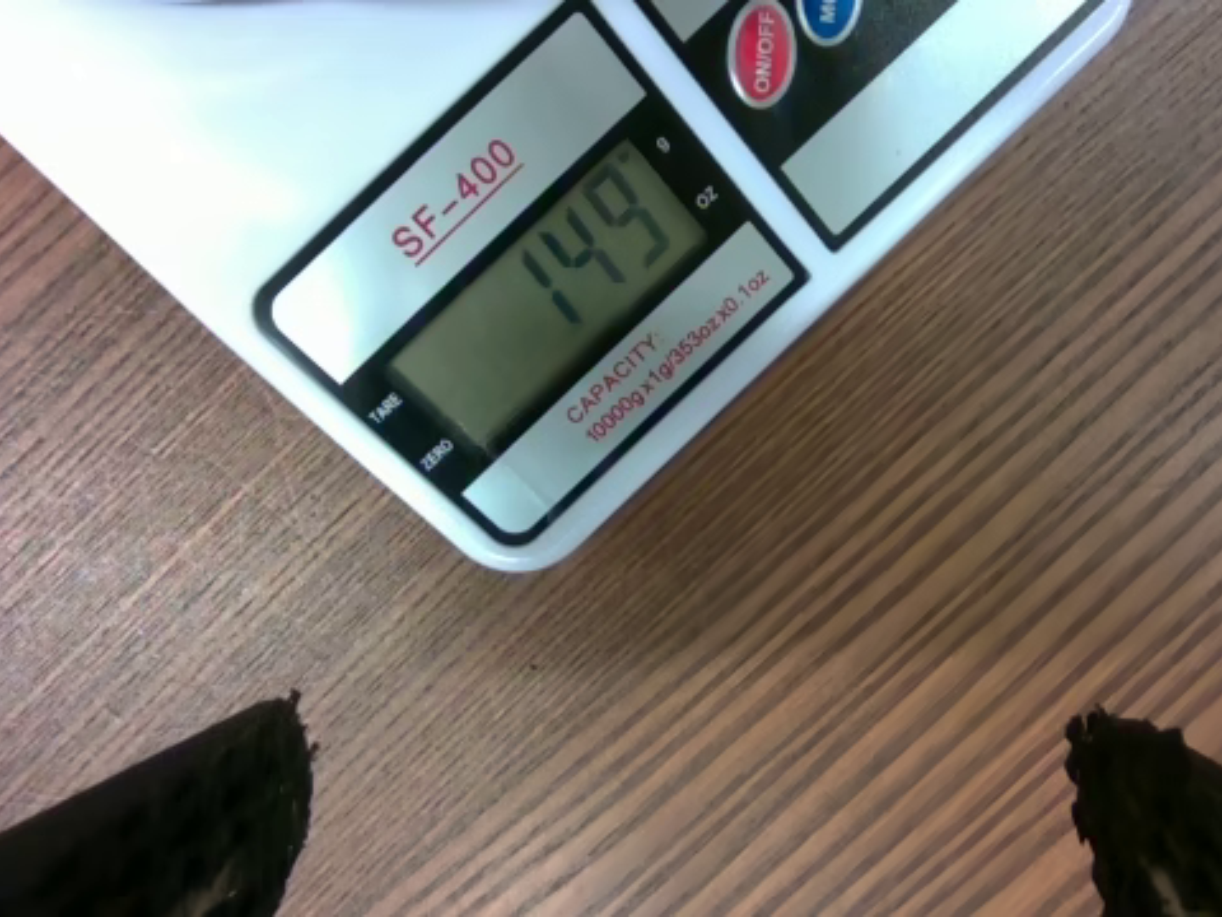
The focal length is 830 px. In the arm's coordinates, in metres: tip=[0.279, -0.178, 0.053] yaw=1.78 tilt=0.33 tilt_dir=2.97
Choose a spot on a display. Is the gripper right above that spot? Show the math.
Display: pixel (543, 306)
Where the gripper would land: (665, 583)
Error right in the image ≈ -0.021 m
Error up in the image ≈ 0.052 m
Image right, in the arm's axes = (cos(yaw), sin(yaw)) = (cos(1.78), sin(1.78)) = (-0.208, 0.978)
Image up, in the arm's axes = (-sin(yaw), cos(yaw)) = (-0.978, -0.208)
Move = error right · image right + error up · image up = -0.021 · (-0.208, 0.978) + 0.052 · (-0.978, -0.208) = (-0.046, -0.031) m
Target = tip + move = (0.279, -0.178) + (-0.046, -0.031) = (0.233, -0.209) m
Distance to move = √((-0.046)² + (-0.031)²) = 0.055 m
Lined up (within 0.02 m)? 0.055 ≥ 0.02, so no
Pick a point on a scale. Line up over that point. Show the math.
Scale: pixel (510, 212)
Where the gripper would land: (665, 583)
Error right in the image ≈ -0.025 m
Error up in the image ≈ 0.066 m
Image right, in the arm's axes = (cos(yaw), sin(yaw)) = (cos(1.78), sin(1.78)) = (-0.208, 0.978)
Image up, in the arm's axes = (-sin(yaw), cos(yaw)) = (-0.978, -0.208)
Move = error right · image right + error up · image up = -0.025 · (-0.208, 0.978) + 0.066 · (-0.978, -0.208) = (-0.059, -0.038) m
Target = tip + move = (0.279, -0.178) + (-0.059, -0.038) = (0.220, -0.216) m
Distance to move = √((-0.059)² + (-0.038)²) = 0.070 m
Lined up before the move (within 0.02 m)? 0.070 ≥ 0.02, so no
